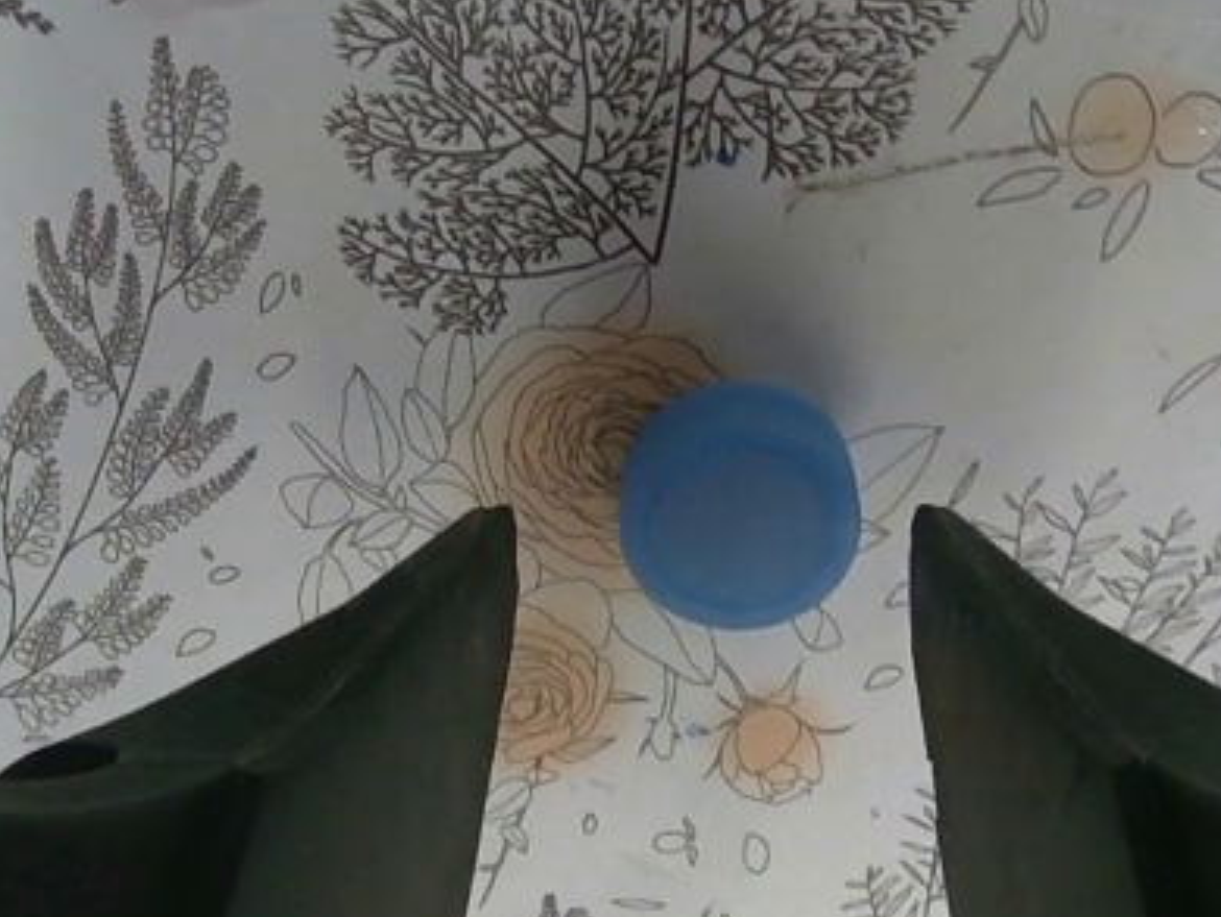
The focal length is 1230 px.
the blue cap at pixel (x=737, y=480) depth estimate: 156 mm
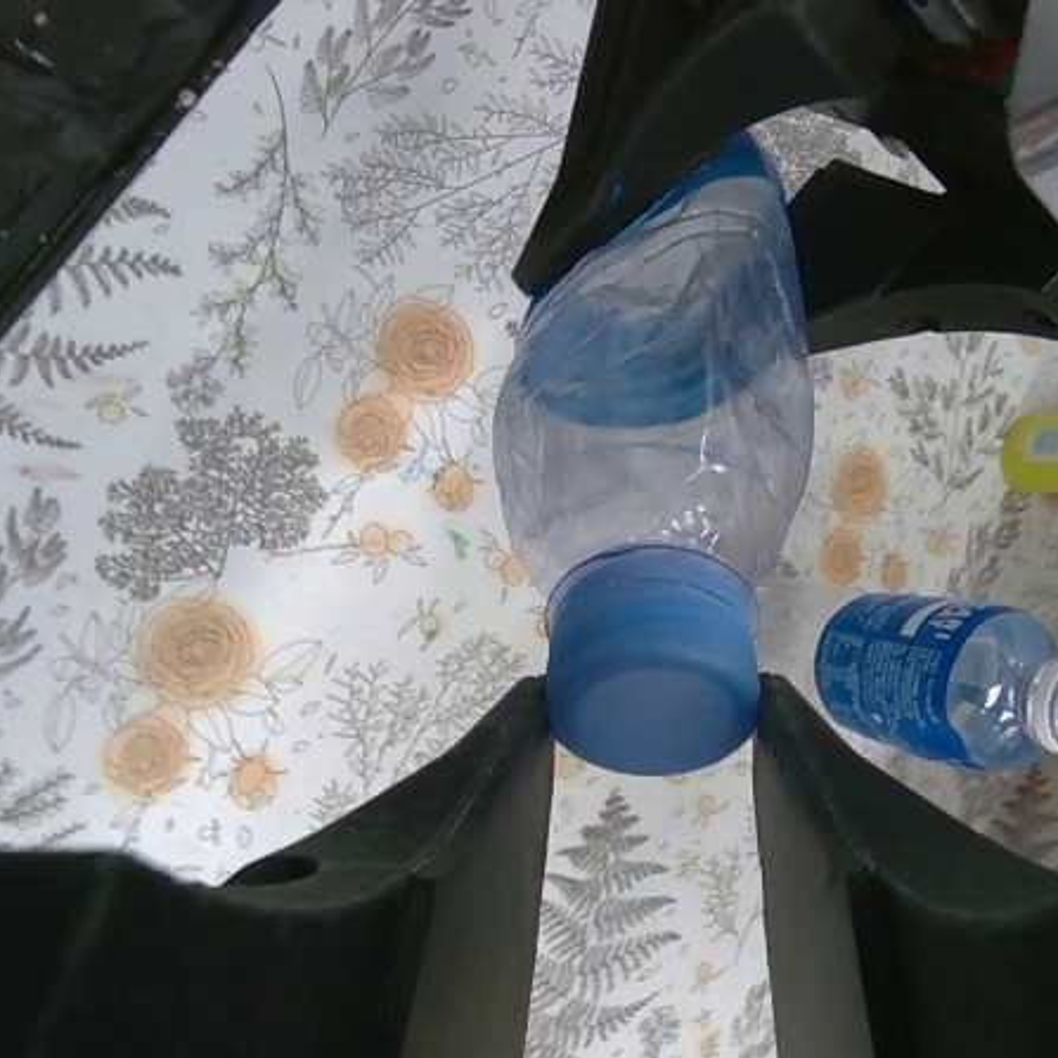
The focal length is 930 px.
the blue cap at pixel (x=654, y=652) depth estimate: 133 mm
